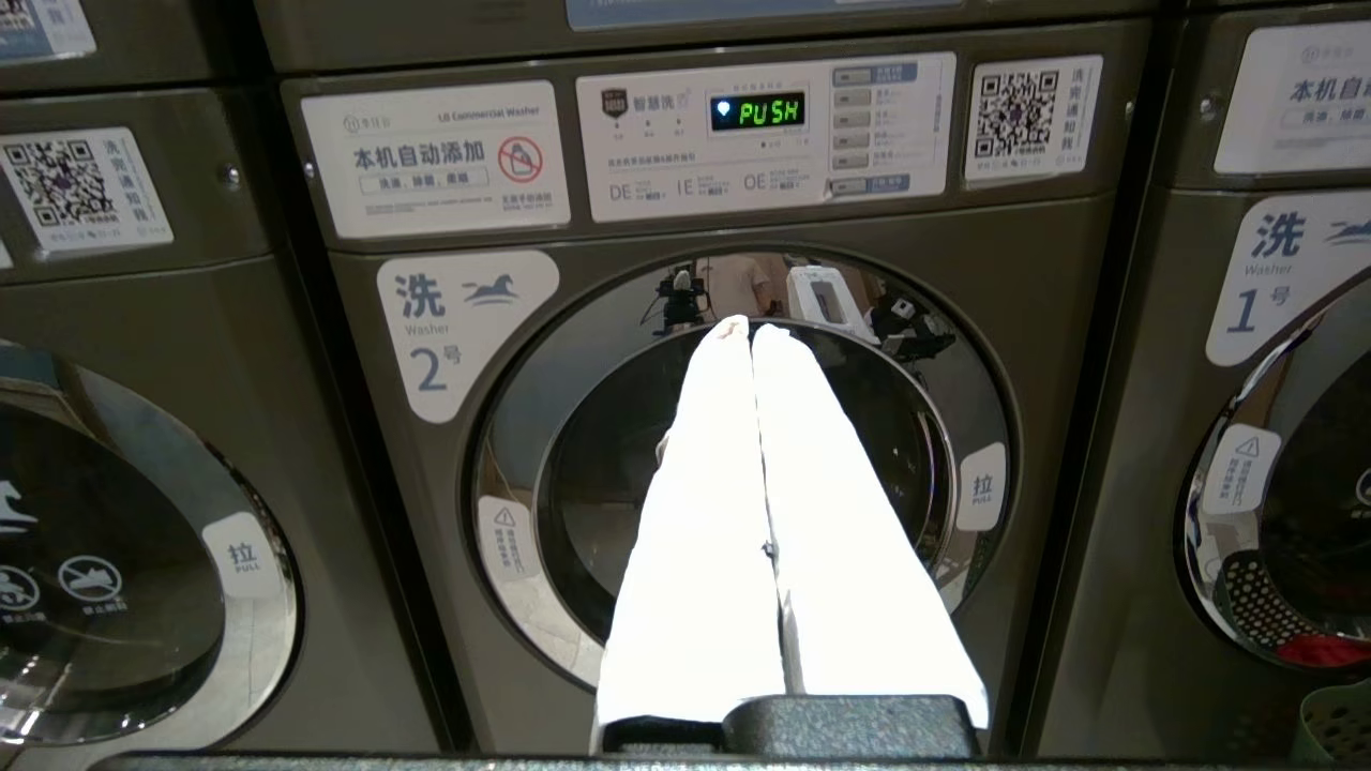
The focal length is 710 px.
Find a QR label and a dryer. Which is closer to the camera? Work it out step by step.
QR label: pixel (78, 175), depth: about 52.7 cm
Dryer: pixel (1211, 608), depth: about 75.4 cm
Depths: 52.7 < 75.4
Closer to the camera: QR label
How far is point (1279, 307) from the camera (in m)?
0.61
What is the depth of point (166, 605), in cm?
72.6
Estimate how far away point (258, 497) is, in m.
0.68
